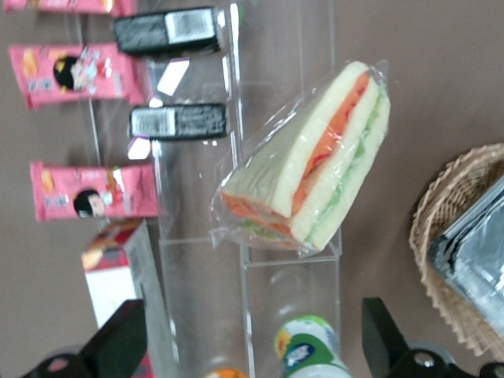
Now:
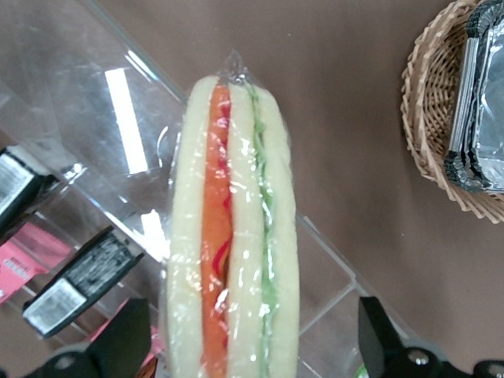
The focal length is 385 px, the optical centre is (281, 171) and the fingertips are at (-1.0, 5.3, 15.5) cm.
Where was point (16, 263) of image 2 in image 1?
[120, 79]
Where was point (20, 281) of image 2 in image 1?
[112, 94]
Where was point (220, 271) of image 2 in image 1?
[315, 166]
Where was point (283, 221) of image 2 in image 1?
[364, 166]
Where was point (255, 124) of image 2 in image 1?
[374, 110]
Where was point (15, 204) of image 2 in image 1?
[186, 43]
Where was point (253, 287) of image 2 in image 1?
[334, 182]
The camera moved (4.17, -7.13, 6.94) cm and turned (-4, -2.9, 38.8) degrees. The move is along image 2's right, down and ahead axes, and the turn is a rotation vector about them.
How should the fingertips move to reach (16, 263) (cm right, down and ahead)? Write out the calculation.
Same point in image 1: (120, 79)
Lens distortion: small
Corrected for the turn = (120, 79) rotated by (4, 2.9, -38.8) degrees = (110, 169)
Parallax in x = 110 - 16 = 94 px
Pixels from centre = 110 - 281 = -171 px
Depth = (focal length * move right - pixels from centre * move ahead) / parallax = (385 * 4.17 - (-171) * 6.94) / 94 = (1605.45 - (-1186.74)) / 94 = 2792.19 / 94 = 29.7 cm
Right of the camera ≈ -20.7 cm
Down from the camera ≈ 7.2 cm
Offset = (right, down, depth) - fingertips = (-20.7, 7.2, 29.7) - (-1.0, 5.3, 15.5) = (-19.7, 1.9, 14.2) cm
Between the fingers? no
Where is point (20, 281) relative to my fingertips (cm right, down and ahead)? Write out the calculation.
Same point in image 1: (112, 94)
Lens distortion: small
Corrected for the turn = (112, 94) rotated by (4, 2.9, -38.8) degrees = (113, 185)
Parallax in y = 185 - 281 = -96 px
Pixels from centre = 185 - 171 = 14 px
Depth = (focal length * move down - pixels from centre * move ahead) / parallax = (385 * (-7.13) - 14 * 6.94) / (-96) = (-2745.05 - 97.16) / (-96) = -2842.21 / (-96) = 29.6 cm
Right of the camera ≈ -20.3 cm
Down from the camera ≈ 8.6 cm
Offset = (right, down, depth) - fingertips = (-20.3, 8.6, 29.6) - (-1.0, 5.3, 15.5) = (-19.3, 3.3, 14.1) cm
Between the fingers? no
